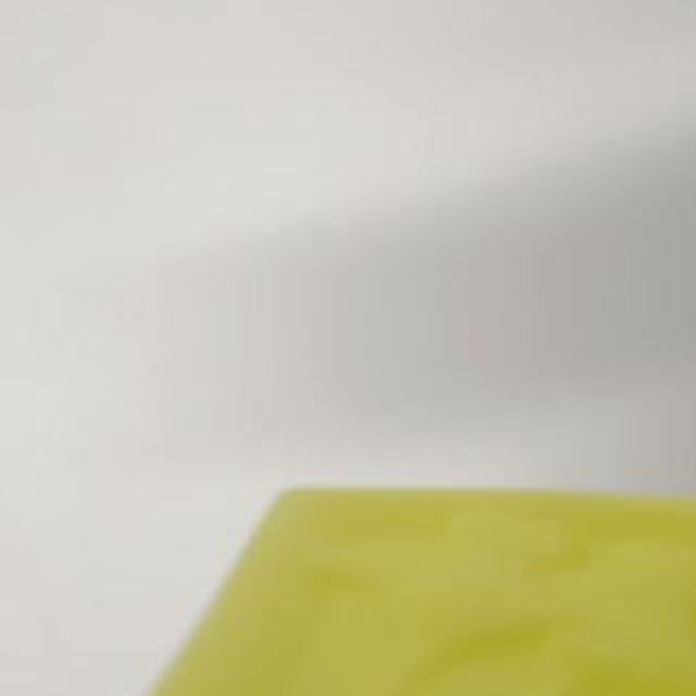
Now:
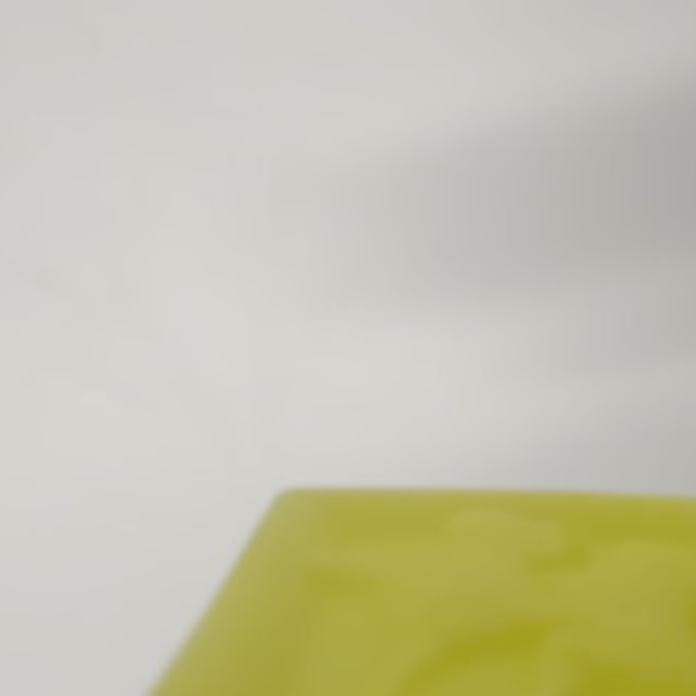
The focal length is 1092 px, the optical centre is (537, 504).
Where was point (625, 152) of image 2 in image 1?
[669, 140]
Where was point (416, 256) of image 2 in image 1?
[331, 307]
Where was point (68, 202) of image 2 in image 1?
out of view
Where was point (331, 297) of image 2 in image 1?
[198, 372]
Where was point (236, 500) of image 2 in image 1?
[61, 682]
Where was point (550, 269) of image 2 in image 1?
[546, 327]
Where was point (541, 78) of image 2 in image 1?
[531, 18]
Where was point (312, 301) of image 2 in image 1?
[167, 379]
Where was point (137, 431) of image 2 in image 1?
out of view
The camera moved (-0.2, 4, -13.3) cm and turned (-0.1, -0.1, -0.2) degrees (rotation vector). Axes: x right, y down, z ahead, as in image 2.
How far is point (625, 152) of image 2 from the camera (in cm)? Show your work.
Match in image 1: (669, 140)
Lens distortion: small
With the camera's turn undone = (669, 140) rotated by (0.1, 0.1, 0.2) degrees = (672, 138)
Parallax in x = 672 - 625 = 47 px
Pixels from centre = 672 - 537 = 135 px
Depth = (focal length * move right - pixels from centre * move ahead) / parallax = (1092 * (-0.2) - 135 * (-13.3)) / 47 = (-218.4 - (-1795.5)) / 47 = 1577.1 / 47 = 33.6 cm
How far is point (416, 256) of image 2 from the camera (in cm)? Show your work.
Match in image 1: (331, 307)
Lens distortion: small
With the camera's turn undone = (331, 307) rotated by (0.1, 0.1, 0.2) degrees = (334, 304)
Parallax in x = 334 - 416 = -82 px
Pixels from centre = 334 - 537 = -203 px
Depth = (focal length * move right - pixels from centre * move ahead) / parallax = (1092 * (-0.2) - (-203) * (-13.3)) / (-82) = (-218.4 - 2699.9) / (-82) = -2918.3 / (-82) = 35.6 cm
